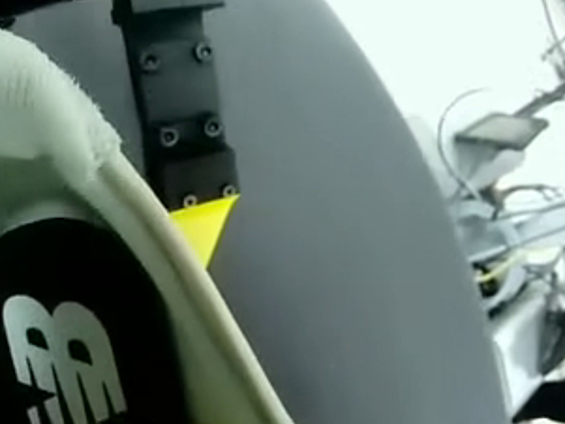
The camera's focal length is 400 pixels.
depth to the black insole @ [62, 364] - 0.09m
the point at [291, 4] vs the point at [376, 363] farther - the point at [291, 4]
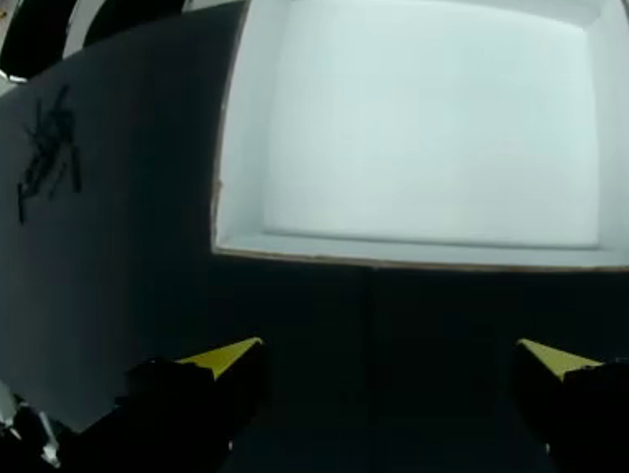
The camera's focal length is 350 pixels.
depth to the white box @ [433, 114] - 0.32m
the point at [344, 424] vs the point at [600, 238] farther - the point at [344, 424]
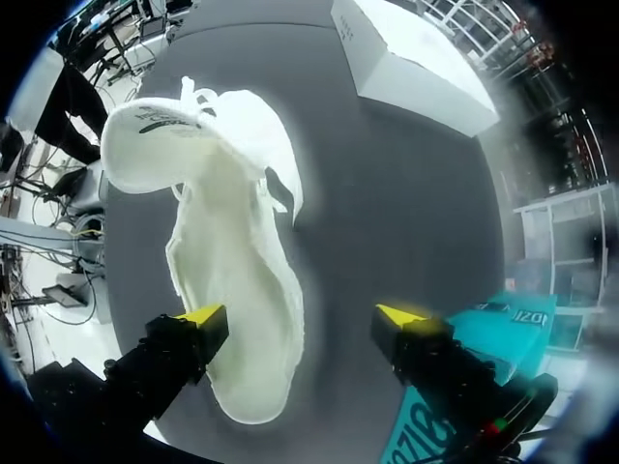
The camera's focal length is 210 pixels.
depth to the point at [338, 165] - 0.23m
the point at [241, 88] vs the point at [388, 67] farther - the point at [241, 88]
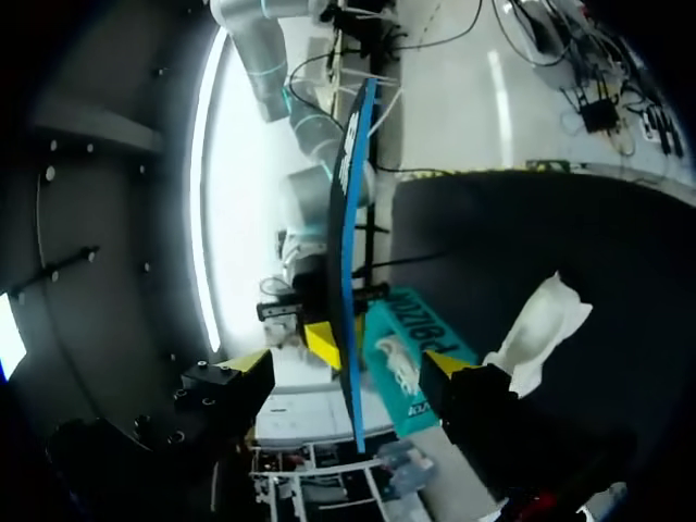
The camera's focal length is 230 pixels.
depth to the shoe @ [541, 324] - 0.24m
